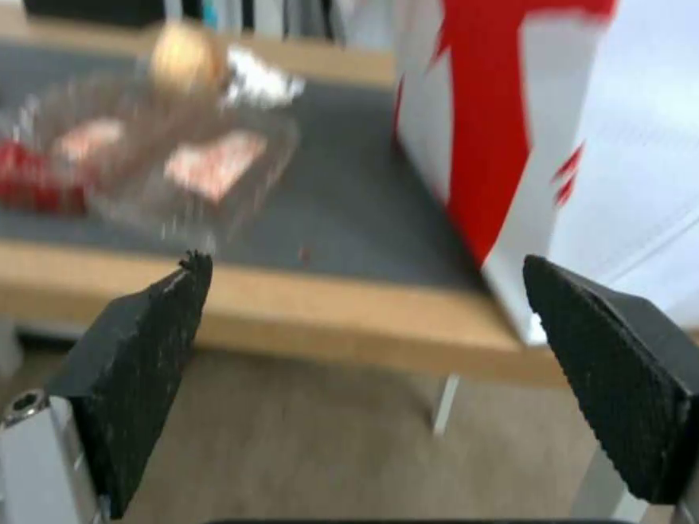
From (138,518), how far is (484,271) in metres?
0.958

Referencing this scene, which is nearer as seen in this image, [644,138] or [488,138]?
[644,138]

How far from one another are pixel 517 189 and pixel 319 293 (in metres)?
0.127

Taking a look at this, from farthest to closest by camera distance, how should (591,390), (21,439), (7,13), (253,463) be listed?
1. (253,463)
2. (7,13)
3. (591,390)
4. (21,439)

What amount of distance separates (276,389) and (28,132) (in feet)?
3.035

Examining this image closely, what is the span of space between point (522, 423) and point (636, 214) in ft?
3.767

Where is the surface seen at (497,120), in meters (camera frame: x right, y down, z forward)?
(0.085, -0.062, 0.225)

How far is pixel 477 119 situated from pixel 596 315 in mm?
170

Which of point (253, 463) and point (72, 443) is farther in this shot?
point (253, 463)

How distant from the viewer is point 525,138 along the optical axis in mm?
208

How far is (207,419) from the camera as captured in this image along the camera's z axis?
1056 millimetres

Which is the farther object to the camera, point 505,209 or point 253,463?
point 253,463

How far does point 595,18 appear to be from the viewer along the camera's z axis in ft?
0.543

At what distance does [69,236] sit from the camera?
0.872 feet

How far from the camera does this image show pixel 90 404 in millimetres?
69

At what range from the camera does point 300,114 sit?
1.539 ft

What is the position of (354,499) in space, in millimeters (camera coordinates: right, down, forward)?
(12, 452, 975)

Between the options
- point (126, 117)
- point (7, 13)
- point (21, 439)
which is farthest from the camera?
point (7, 13)

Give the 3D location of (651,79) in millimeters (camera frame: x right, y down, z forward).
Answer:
(138, -63, 178)

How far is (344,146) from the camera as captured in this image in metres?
0.418

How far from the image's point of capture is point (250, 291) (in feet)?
0.801

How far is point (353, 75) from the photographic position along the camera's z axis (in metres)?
0.609

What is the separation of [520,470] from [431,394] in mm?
290
